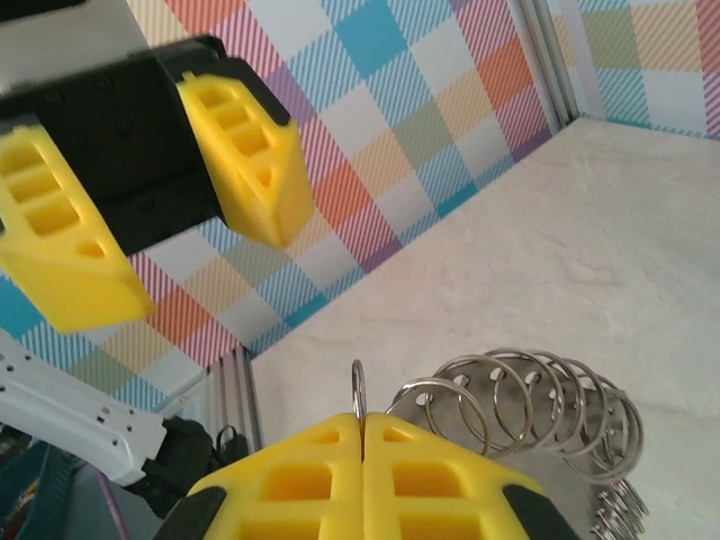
Tell me the distance from the viewpoint to the spot at pixel 635,19. Answer in cm. Leave out the unit.
57.2
So which is further, the spot at pixel 388,377 or the spot at pixel 59,521?
spot at pixel 59,521
Depth reading at the spot at pixel 149,174, in cm? Leave out the unit.
16.9
